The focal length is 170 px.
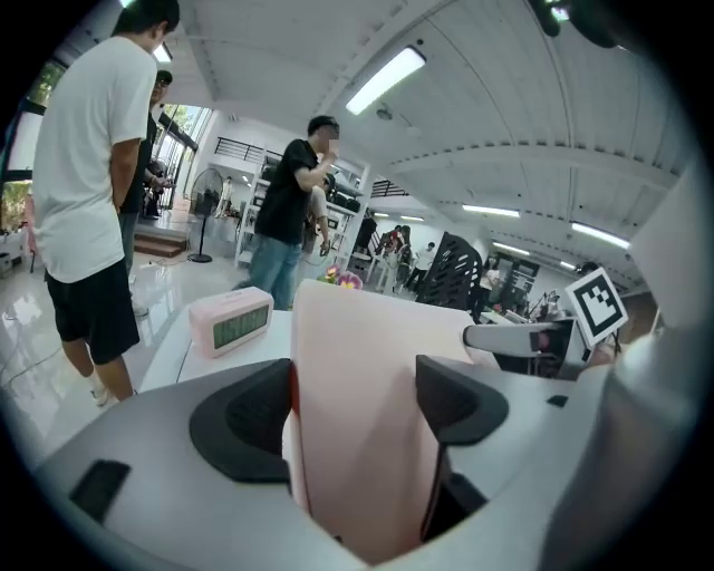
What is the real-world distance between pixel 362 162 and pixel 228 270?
3.251 m

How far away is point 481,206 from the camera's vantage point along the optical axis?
2760 millimetres

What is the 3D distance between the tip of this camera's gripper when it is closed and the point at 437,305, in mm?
347

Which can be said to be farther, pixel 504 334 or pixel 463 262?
pixel 463 262

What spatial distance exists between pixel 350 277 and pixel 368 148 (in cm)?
379.1

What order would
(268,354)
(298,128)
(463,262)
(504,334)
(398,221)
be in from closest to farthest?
1. (504,334)
2. (268,354)
3. (463,262)
4. (298,128)
5. (398,221)

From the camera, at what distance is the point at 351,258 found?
395.6cm

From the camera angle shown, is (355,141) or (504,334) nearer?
(504,334)

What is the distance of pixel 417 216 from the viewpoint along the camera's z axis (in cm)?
534.6

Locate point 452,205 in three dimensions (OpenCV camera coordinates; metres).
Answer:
(2.754, -2.073, 4.122)

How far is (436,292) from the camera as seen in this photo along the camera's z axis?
0.400 meters

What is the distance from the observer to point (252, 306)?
0.241 m

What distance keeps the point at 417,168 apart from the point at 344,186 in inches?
58.24

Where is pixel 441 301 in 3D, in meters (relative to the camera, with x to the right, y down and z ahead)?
(0.214, 0.055, 0.385)

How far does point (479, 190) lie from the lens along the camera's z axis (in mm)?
2795

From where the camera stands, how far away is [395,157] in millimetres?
2976

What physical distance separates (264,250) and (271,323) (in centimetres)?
77.8

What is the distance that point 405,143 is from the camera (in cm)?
237.0

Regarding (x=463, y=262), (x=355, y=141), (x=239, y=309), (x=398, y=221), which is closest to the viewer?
(x=239, y=309)

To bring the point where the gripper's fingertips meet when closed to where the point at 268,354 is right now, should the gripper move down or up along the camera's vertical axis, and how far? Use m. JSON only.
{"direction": "down", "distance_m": 0.071}

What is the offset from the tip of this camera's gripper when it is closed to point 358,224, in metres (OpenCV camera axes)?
(0.081, -1.212, 3.349)

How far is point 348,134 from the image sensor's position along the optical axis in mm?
2594

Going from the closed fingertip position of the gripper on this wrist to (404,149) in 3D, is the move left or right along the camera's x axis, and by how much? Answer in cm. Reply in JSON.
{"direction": "right", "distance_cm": 91.4}

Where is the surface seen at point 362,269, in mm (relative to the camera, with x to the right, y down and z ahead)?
(192, -256, 4273)

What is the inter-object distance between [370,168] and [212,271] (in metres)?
3.501

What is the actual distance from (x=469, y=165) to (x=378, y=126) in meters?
1.652
